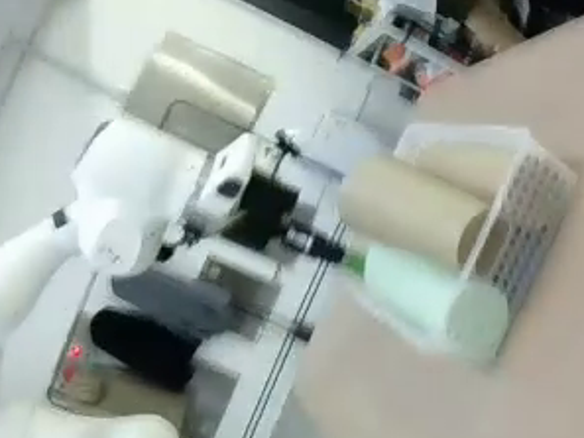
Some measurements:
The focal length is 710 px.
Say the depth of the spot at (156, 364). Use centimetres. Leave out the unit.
425
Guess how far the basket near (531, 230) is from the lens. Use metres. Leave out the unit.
0.59
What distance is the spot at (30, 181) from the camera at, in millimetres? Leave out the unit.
4239
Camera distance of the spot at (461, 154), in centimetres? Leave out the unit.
68
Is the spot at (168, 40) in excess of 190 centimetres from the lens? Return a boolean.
True
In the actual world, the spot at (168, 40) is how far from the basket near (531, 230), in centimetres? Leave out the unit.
409
